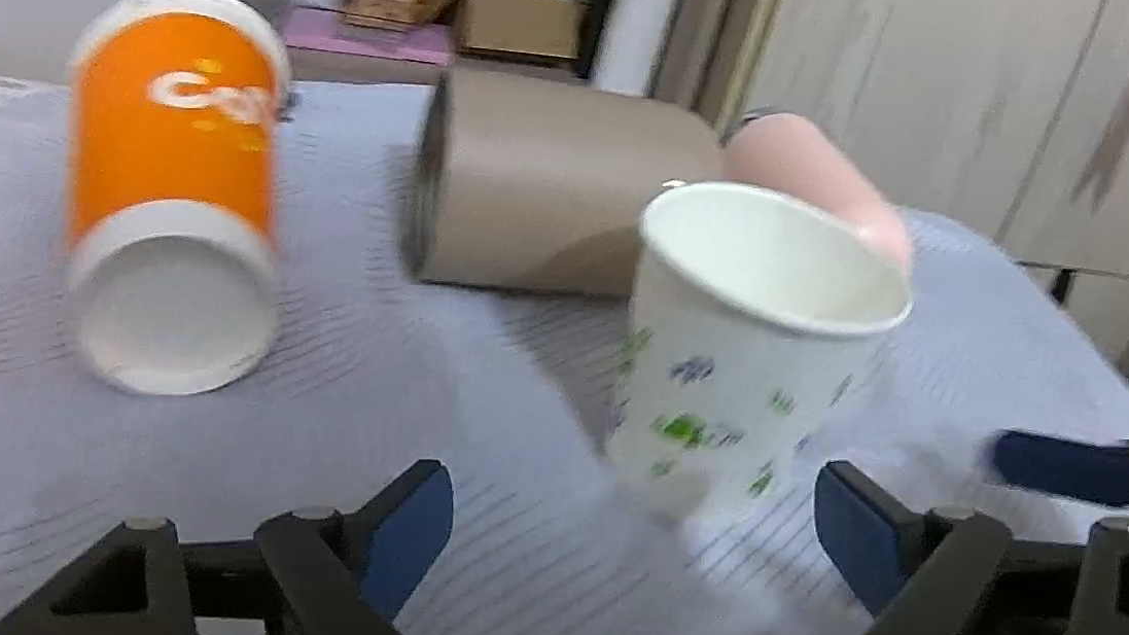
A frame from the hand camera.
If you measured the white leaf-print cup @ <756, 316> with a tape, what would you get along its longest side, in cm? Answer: 9.2 centimetres
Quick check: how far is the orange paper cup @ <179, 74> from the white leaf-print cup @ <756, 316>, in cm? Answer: 18.2 centimetres
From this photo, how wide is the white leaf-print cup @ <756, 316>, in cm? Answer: 5.9 centimetres
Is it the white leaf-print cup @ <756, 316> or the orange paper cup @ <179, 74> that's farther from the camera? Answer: the orange paper cup
